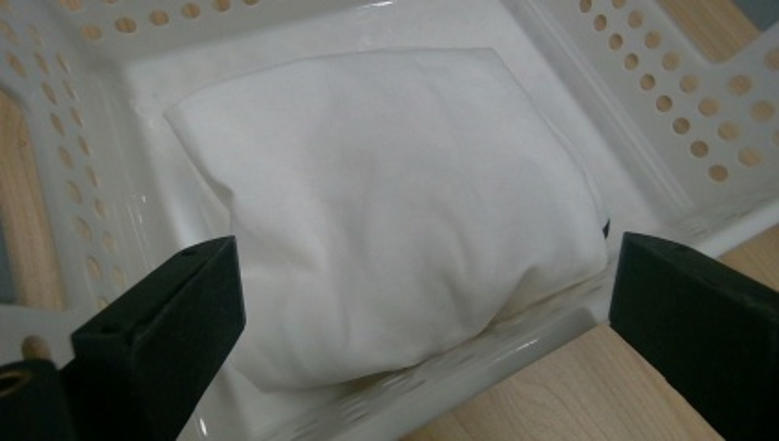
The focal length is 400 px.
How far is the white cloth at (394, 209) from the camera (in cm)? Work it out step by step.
Actual size ≈ 12.3 cm
Endpoints: (353, 54), (433, 354)
Size in the image = √((433 − 353)² + (354 − 54)²) = 310 px
Distance = focal length × actual size / size in the image = 400 × 12.3 / 310 = 15.9 cm
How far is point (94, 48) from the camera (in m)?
0.19
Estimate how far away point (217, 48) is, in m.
0.21
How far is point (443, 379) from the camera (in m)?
0.10
